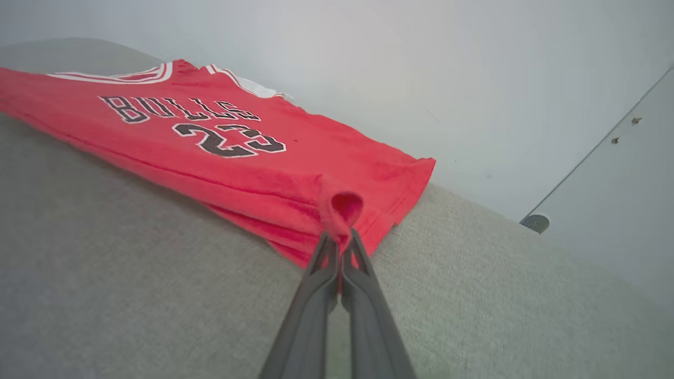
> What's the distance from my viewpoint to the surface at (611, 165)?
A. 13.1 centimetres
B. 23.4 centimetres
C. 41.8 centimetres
C. 41.8 centimetres
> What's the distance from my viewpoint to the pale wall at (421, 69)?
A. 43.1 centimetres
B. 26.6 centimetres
A. 43.1 centimetres
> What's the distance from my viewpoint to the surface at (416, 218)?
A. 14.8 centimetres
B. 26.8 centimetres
B. 26.8 centimetres
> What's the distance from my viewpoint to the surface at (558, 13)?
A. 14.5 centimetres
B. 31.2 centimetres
B. 31.2 centimetres
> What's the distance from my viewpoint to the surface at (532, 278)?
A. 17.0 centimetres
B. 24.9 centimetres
B. 24.9 centimetres
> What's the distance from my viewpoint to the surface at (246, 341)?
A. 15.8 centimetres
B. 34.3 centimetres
A. 15.8 centimetres
